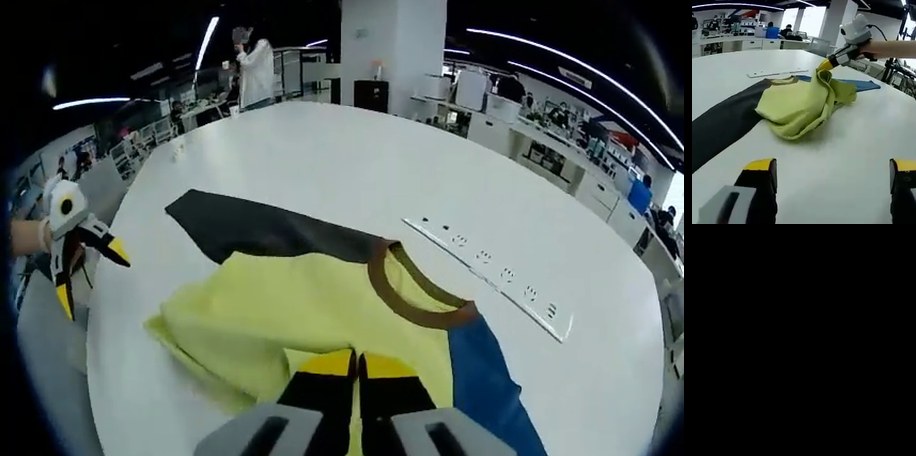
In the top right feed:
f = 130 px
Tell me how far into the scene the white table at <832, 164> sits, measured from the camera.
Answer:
0.196 m
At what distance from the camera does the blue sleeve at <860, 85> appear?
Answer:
0.557 m
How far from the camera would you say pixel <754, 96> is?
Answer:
0.326 m
